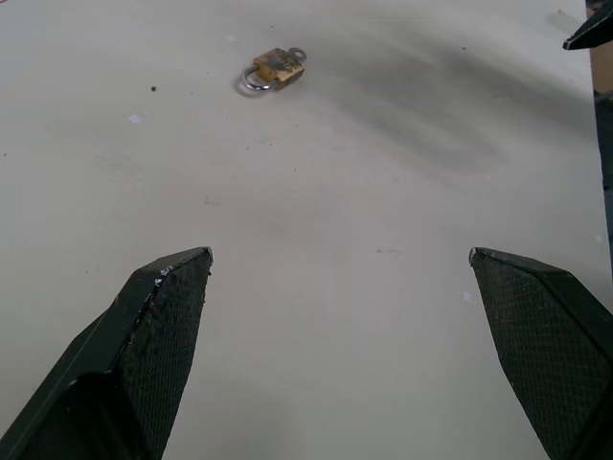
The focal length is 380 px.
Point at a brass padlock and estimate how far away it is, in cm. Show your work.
Location: (278, 67)
Edge pixels: (267, 53), (284, 86)
Span in the image = √((284 − 267)² + (86 − 53)²) = 37 px
Real span ≈ 2.3 cm
Distance = focal length × real span / span in the image = 380 × 2.3 / 37 = 23.6 cm
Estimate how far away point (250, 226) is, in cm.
16.9
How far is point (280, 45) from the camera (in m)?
0.24
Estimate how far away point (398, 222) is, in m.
0.20
